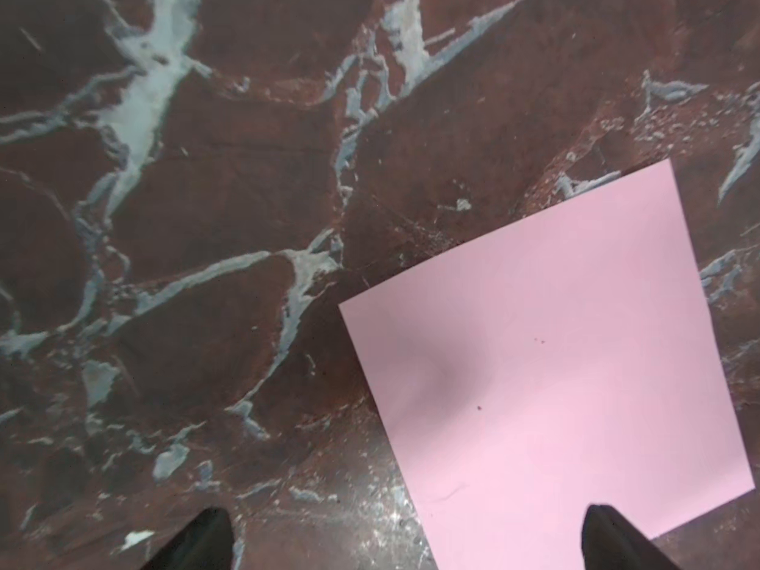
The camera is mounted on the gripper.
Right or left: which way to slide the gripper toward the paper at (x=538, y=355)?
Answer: Right.
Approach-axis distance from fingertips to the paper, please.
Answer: 5.4 cm.
